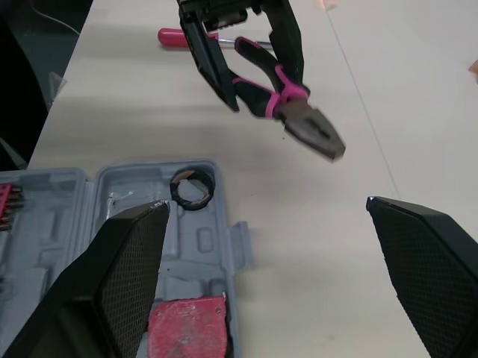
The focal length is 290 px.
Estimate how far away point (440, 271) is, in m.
0.066
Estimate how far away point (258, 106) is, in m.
0.216
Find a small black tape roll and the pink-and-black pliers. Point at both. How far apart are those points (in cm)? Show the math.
Small black tape roll: at (190, 174), depth ≈ 30.2 cm
Pink-and-black pliers: at (284, 104), depth ≈ 21.3 cm
Difference in the image plane ≈ 9.8 cm
Depth difference = 30.2 − 21.3 = 8.9 cm
Distance = √(difference in the image plane² + depth difference²) = √(9.8² + 8.9²) = 13.2 cm
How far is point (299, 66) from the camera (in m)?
0.222
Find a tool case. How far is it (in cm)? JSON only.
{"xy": [65, 210], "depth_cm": 27.0}
